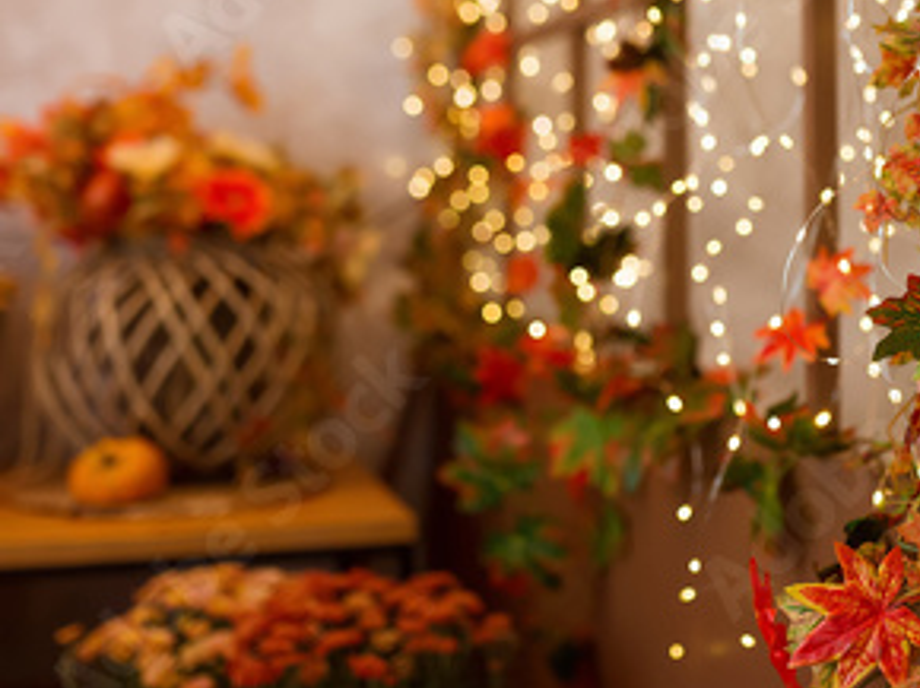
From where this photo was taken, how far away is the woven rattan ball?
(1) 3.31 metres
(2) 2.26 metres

2

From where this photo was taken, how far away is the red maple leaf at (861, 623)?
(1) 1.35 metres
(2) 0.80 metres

1

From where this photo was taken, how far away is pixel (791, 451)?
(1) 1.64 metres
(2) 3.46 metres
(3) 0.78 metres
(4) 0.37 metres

1

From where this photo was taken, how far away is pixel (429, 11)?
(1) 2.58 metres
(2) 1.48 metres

1

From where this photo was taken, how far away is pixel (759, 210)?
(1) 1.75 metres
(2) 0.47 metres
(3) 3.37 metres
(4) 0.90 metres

1

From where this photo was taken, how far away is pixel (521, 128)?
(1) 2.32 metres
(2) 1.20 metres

1

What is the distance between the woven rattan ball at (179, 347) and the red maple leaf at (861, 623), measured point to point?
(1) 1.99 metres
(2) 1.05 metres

2

